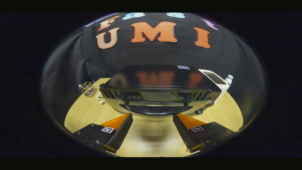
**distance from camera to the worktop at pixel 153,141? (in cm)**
19.3cm

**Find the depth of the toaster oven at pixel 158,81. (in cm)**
20.7cm

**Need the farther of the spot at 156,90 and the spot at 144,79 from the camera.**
the spot at 144,79

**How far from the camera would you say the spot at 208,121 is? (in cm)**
23.4cm

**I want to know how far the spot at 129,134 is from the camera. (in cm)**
21.7cm

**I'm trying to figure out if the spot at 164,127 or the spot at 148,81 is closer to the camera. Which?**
the spot at 148,81

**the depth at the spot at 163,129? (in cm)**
23.8cm

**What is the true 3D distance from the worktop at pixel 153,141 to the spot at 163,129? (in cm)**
6.9cm

